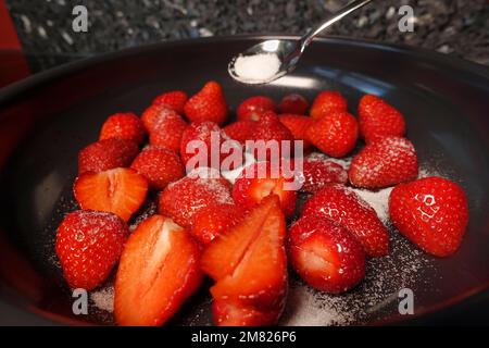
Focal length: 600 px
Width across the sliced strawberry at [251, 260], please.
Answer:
~0.029 m
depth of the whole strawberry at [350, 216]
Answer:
~0.243 m
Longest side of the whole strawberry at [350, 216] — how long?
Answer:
~0.036 m
